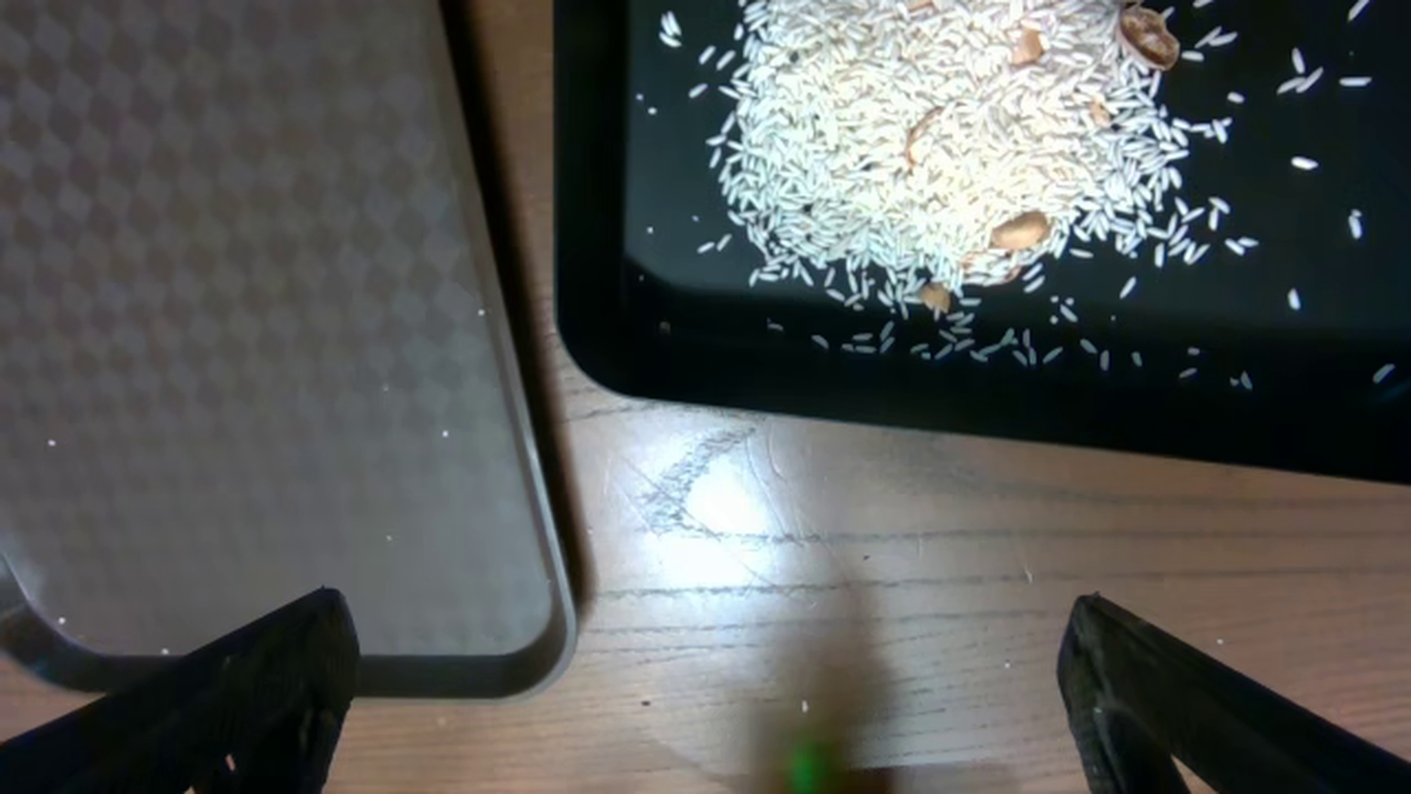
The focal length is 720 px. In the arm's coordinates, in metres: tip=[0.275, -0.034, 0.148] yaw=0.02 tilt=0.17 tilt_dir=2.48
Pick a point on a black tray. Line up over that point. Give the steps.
Black tray: pixel (664, 316)
Where the gripper would land: (762, 348)
Error right in the picture: about -0.034 m
Error up in the picture: about 0.010 m
Picture right, in the arm's axes = (cos(yaw), sin(yaw)) = (cos(0.02), sin(0.02)) = (1.000, 0.020)
Picture up, in the arm's axes = (-sin(yaw), cos(yaw)) = (-0.020, 1.000)
Move = error right * picture right + error up * picture up = -0.034 * (1.000, 0.020) + 0.010 * (-0.020, 1.000) = (-0.034, 0.009) m
Target = tip + move = (0.275, -0.034) + (-0.034, 0.009) = (0.241, -0.025) m
Length of the move = sqrt((-0.034)^2 + 0.009^2) = 0.035 m
Lined up already (within 0.02 m)? 0.035 >= 0.02, so no
